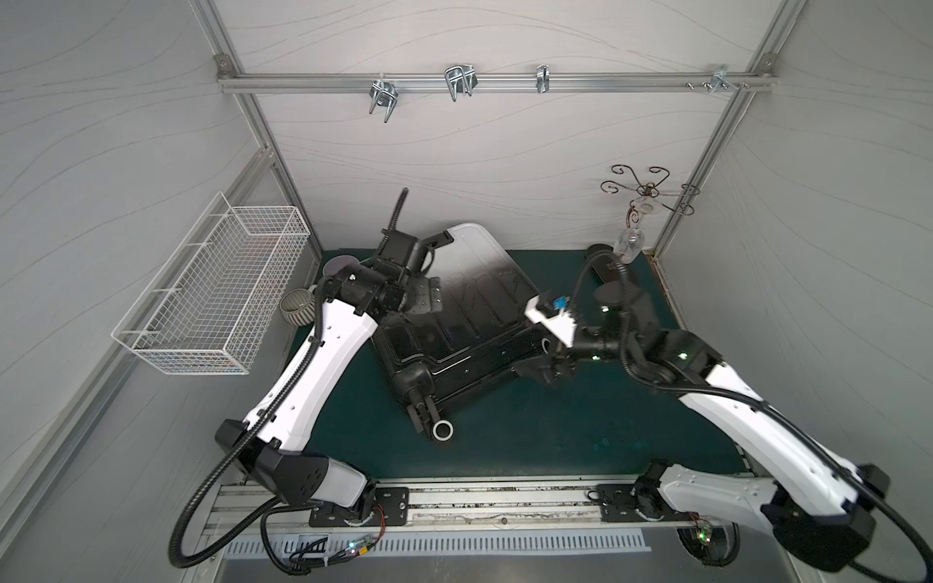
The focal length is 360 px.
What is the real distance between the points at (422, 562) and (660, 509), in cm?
46.8
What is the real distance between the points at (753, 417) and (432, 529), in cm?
61.8
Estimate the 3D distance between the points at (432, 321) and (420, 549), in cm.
45.3
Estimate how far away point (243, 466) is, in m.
0.41
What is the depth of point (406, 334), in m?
0.76
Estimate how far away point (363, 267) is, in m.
0.51
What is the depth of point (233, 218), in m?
0.78
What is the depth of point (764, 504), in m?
0.48
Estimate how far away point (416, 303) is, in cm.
62.9
